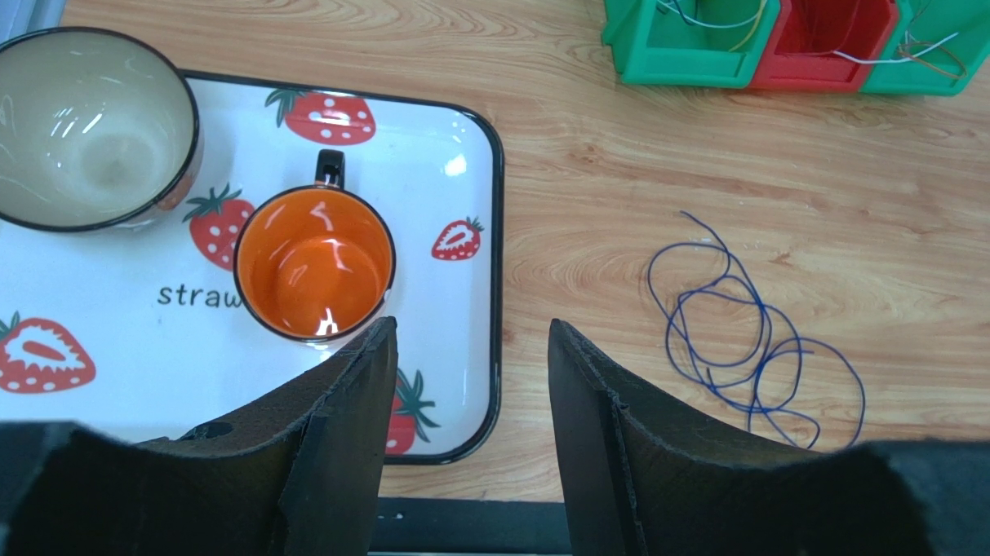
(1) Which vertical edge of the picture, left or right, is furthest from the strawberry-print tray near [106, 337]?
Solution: right
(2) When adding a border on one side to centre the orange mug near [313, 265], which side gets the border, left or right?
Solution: left
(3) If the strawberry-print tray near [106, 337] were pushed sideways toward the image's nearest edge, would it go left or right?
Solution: left
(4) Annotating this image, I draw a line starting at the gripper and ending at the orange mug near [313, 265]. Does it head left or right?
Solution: left
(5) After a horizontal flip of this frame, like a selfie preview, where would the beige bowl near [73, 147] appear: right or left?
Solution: right
